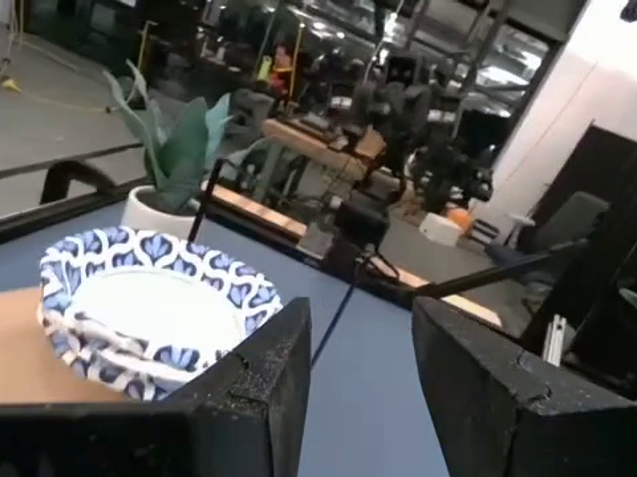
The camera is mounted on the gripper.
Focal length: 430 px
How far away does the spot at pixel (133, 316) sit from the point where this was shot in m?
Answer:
0.34 m
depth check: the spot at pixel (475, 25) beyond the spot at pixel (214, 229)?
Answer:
Yes
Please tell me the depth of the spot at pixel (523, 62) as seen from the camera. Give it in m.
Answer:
3.92 m
